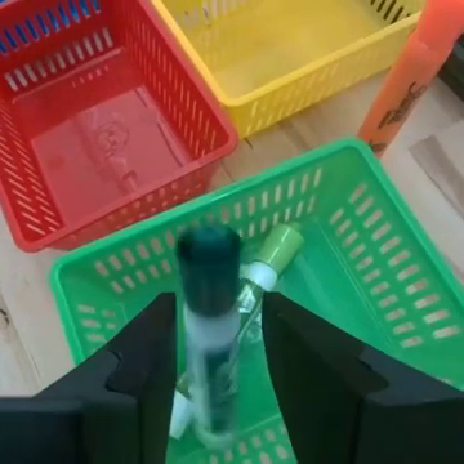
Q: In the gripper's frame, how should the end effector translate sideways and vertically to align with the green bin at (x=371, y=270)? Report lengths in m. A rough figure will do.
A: 0.08 m to the right / 0.03 m down.
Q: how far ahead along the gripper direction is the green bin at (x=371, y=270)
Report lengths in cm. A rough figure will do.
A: About 9 cm.
